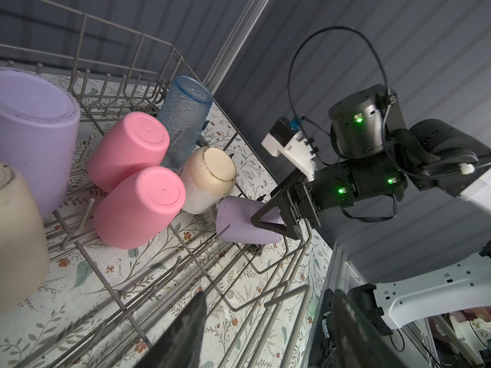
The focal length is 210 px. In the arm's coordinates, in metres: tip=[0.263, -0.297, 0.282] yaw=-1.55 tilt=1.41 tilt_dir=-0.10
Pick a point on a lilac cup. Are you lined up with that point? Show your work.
Lilac cup: pixel (26, 113)
Where the gripper would land if it went straight down: below the image
Error right in the image ≈ -0.174 m
Error up in the image ≈ 0.120 m
Image right, in the arm's axes = (cos(yaw), sin(yaw)) = (cos(-1.55), sin(-1.55)) = (0.021, -1.000)
Image up, in the arm's axes = (-sin(yaw), cos(yaw)) = (1.000, 0.021)
Move = error right × image right + error up × image up = -0.174 × (0.021, -1.000) + 0.120 × (1.000, 0.021) = (0.116, 0.177) m
New position = tip + move = (0.263, -0.297) + (0.116, 0.177) = (0.379, -0.120) m
Distance to move = √(0.116² + 0.177²) = 0.212 m
Lined up (within 0.02 m)? 0.212 ≥ 0.02, so no
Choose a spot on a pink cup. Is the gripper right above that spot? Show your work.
Pink cup: pixel (132, 147)
Where the gripper would land if it went straight down: below the image
Error right in the image ≈ -0.116 m
Error up in the image ≈ 0.188 m
Image right, in the arm's axes = (cos(yaw), sin(yaw)) = (cos(-1.55), sin(-1.55)) = (0.021, -1.000)
Image up, in the arm's axes = (-sin(yaw), cos(yaw)) = (1.000, 0.021)
Move = error right × image right + error up × image up = -0.116 × (0.021, -1.000) + 0.188 × (1.000, 0.021) = (0.186, 0.120) m
New position = tip + move = (0.263, -0.297) + (0.186, 0.120) = (0.449, -0.177) m
Distance to move = √(0.186² + 0.120²) = 0.221 m
Lined up (within 0.02 m)? 0.221 ≥ 0.02, so no
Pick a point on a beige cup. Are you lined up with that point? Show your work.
Beige cup: pixel (208, 171)
Where the gripper would land if it went straight down: below the image
Error right in the image ≈ -0.018 m
Error up in the image ≈ 0.227 m
Image right, in the arm's axes = (cos(yaw), sin(yaw)) = (cos(-1.55), sin(-1.55)) = (0.021, -1.000)
Image up, in the arm's axes = (-sin(yaw), cos(yaw)) = (1.000, 0.021)
Move = error right × image right + error up × image up = -0.018 × (0.021, -1.000) + 0.227 × (1.000, 0.021) = (0.227, 0.023) m
New position = tip + move = (0.263, -0.297) + (0.227, 0.023) = (0.490, -0.274) m
Distance to move = √(0.227² + 0.023²) = 0.228 m
Lined up (within 0.02 m)? 0.228 ≥ 0.02, so no
